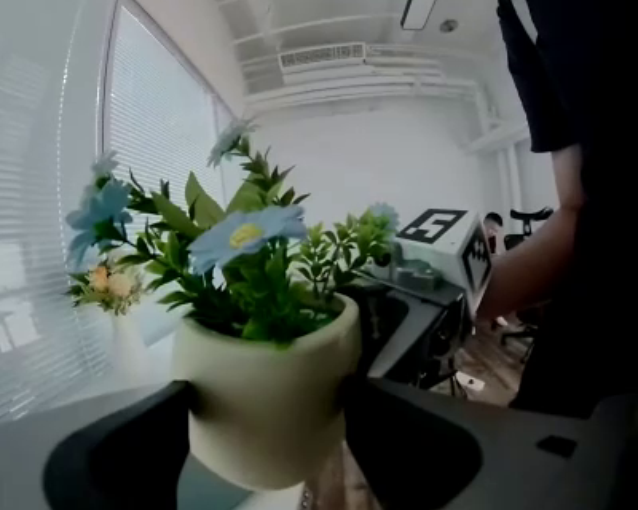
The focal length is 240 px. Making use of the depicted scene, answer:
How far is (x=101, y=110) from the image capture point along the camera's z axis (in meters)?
0.547

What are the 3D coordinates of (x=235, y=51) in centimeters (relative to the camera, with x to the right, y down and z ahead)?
(-85.7, -240.8, 219.7)

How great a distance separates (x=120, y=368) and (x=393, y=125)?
351.7cm

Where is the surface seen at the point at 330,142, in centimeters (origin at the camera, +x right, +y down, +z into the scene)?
(18.6, -144.0, 295.4)

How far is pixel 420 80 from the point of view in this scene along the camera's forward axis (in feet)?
7.966

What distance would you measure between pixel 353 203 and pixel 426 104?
5.624 feet

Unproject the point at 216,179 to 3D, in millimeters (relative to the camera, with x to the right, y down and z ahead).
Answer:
(-719, -555, 1559)

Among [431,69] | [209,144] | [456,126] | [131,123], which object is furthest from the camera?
[456,126]

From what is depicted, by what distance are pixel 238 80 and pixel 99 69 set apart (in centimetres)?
217.8

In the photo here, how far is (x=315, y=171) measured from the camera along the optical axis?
116.37 inches

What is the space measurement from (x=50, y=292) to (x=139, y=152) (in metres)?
0.666

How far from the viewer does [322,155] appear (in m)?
2.957

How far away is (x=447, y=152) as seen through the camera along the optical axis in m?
2.923

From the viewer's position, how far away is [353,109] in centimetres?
293.3

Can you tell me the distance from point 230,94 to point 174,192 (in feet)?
5.142

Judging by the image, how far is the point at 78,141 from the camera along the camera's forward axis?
18.55 inches

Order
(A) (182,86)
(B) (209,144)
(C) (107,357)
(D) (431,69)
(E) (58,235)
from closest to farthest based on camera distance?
(E) (58,235) < (C) (107,357) < (A) (182,86) < (B) (209,144) < (D) (431,69)

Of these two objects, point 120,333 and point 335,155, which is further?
point 335,155

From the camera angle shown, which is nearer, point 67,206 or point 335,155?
point 67,206

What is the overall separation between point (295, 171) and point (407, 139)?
150.3cm

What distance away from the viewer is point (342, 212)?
9.769ft

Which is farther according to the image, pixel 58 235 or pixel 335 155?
pixel 335 155

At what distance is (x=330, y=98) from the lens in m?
2.645
